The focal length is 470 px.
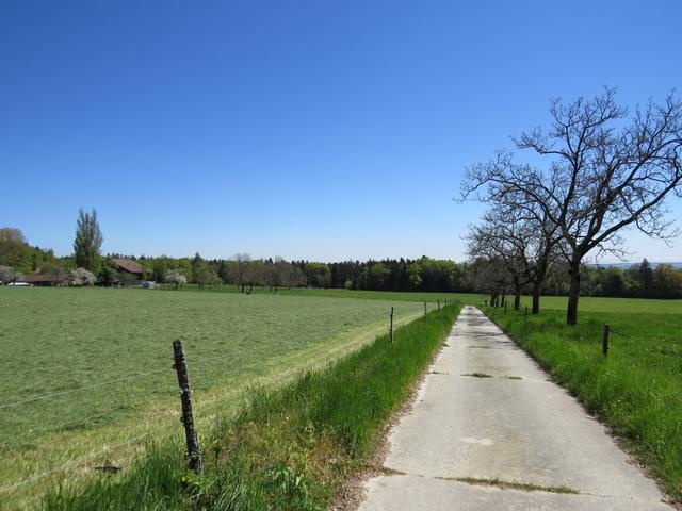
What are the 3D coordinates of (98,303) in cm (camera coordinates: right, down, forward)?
(-2481, 496, 4847)

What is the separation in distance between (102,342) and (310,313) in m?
26.8

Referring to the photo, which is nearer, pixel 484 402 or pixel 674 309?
pixel 484 402

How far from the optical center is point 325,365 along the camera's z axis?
14172 mm

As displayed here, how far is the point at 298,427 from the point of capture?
19.7ft

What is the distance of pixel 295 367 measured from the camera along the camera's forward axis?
1452 centimetres

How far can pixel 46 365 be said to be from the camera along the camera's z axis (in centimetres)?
1413

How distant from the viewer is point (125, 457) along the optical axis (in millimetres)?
6391

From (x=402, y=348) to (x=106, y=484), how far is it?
33.5 ft

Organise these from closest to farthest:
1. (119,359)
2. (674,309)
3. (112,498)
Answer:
(112,498) → (119,359) → (674,309)

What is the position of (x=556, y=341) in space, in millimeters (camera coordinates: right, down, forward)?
(7467, 2968, 16391)

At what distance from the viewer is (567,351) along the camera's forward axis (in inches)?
537

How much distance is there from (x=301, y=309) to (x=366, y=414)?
47.0m

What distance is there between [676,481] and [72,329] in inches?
1050

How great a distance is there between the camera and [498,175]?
29.1m

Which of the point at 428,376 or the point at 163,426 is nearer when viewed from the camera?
the point at 163,426

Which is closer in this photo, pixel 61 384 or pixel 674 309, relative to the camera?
pixel 61 384

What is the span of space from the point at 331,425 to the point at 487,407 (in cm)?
400

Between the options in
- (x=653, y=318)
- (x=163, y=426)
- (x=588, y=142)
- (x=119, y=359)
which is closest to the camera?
(x=163, y=426)

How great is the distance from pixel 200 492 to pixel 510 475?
3544 mm

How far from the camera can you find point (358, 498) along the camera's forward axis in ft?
15.9

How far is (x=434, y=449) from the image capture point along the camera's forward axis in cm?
642

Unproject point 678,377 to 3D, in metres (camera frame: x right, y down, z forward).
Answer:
(7.58, 2.74, 10.64)
